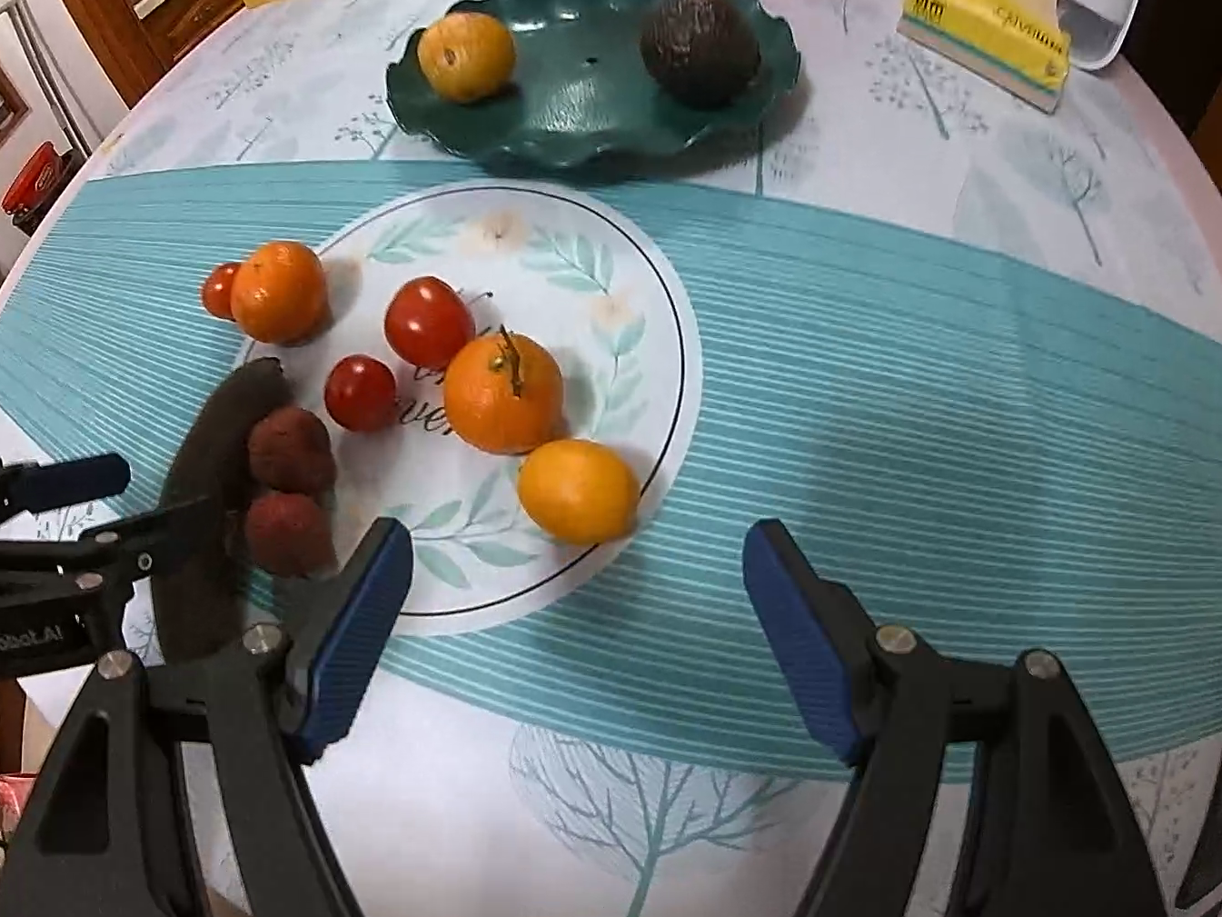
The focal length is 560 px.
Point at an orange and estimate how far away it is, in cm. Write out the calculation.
Pixel: (501, 382)
Edges: (503, 328), (503, 453)
Apparent span = 453 − 328 = 125 px
Actual span ≈ 4.0 cm
Distance from the camera = focal length × actual span ÷ apparent span = 560 × 4.0 ÷ 125 = 17.9 cm
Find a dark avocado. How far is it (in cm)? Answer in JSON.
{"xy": [699, 45], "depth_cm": 22.7}
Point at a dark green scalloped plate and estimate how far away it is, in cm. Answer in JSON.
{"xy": [582, 94], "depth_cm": 27.9}
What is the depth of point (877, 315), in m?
0.201
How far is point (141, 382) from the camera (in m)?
0.231
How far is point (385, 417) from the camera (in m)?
0.193
